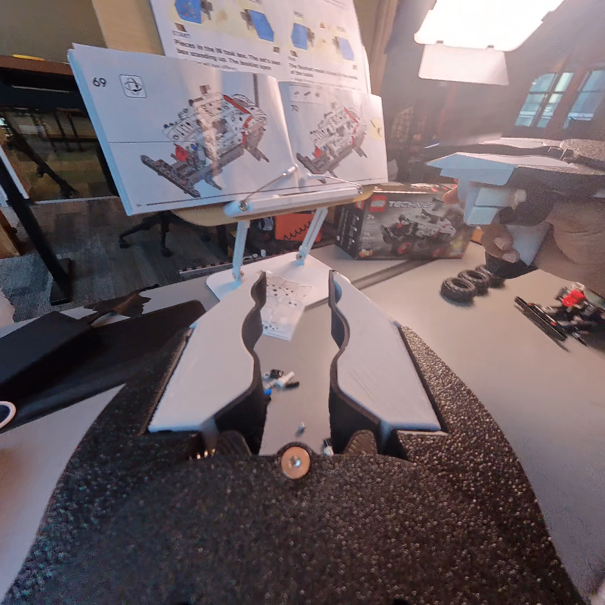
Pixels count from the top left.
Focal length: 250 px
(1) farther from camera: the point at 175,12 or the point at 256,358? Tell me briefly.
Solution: The more distant is the point at 175,12.
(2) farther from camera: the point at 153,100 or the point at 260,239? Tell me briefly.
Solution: The more distant is the point at 260,239.
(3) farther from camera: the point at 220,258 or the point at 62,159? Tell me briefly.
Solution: The more distant is the point at 62,159.
